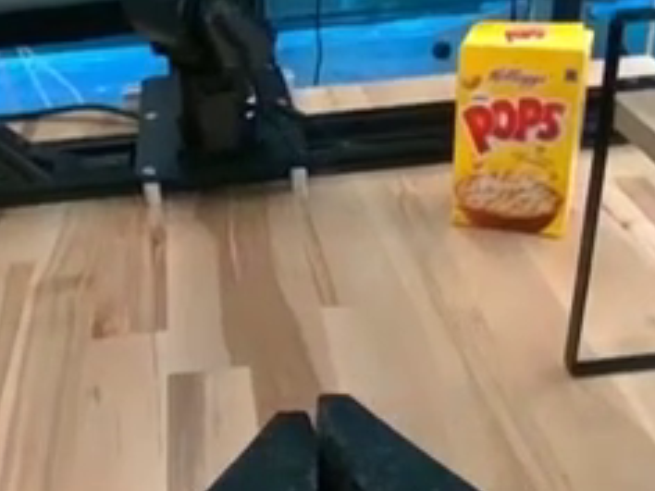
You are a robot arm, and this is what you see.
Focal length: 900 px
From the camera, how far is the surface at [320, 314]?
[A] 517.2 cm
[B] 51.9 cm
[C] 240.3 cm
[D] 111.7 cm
B
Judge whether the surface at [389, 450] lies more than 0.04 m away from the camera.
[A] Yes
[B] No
A
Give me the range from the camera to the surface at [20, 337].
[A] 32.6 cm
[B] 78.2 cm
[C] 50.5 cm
C
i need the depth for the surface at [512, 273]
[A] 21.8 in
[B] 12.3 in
A
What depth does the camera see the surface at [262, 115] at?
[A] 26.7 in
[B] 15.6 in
A
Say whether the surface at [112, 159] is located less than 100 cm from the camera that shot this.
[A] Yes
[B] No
A
